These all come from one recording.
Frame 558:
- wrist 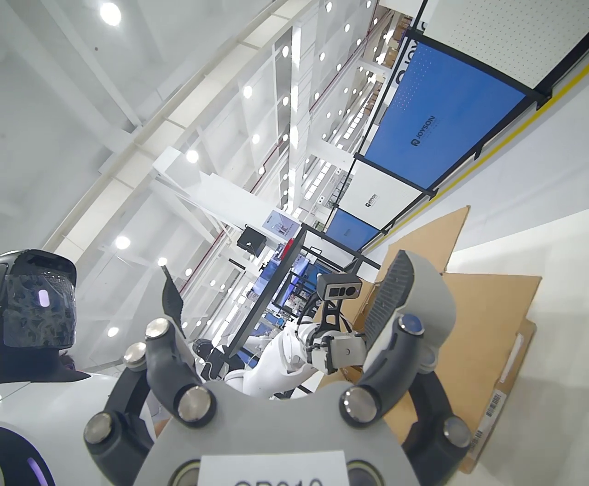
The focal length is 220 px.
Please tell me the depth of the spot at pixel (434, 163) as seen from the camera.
About 2.6 meters.
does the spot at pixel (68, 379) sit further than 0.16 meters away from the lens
yep
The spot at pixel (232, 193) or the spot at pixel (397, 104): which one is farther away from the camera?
The spot at pixel (232, 193) lies farther out.
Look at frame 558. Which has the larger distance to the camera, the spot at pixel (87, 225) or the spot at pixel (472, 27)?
The spot at pixel (87, 225) is the more distant one.
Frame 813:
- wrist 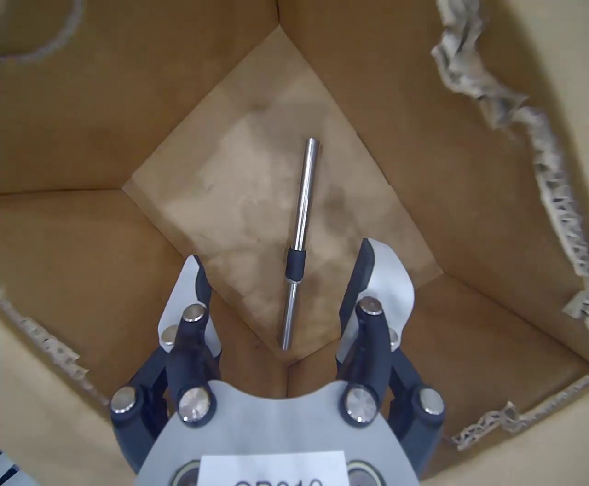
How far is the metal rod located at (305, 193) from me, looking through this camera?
0.2 meters.
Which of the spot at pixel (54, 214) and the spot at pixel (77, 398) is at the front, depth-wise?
The closer one is the spot at pixel (77, 398).
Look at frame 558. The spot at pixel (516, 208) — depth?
Close to 1.4 meters.
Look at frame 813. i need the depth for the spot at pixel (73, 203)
Approximately 0.2 meters.
